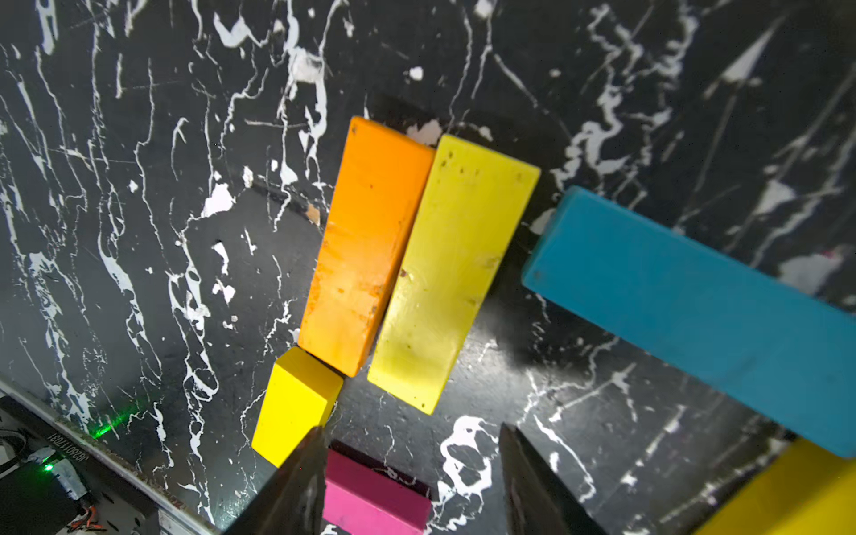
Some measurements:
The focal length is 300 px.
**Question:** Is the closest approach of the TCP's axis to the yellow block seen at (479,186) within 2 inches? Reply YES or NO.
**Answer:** NO

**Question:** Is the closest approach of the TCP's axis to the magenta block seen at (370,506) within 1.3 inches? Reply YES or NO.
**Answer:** NO

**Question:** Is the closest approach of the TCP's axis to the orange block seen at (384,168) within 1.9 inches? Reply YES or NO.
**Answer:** NO

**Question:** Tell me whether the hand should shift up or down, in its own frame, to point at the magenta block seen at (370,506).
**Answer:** It's down.

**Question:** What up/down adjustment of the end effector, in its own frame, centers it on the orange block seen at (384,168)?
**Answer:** It's 73 millimetres up.

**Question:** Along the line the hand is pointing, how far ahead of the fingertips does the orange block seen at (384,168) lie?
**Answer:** 36 millimetres forward.

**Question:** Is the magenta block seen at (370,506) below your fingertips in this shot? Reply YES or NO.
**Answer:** YES.

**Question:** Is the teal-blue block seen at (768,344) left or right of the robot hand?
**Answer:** Right, that's it.

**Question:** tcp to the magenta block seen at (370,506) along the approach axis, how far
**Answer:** I'd say 18 millimetres.

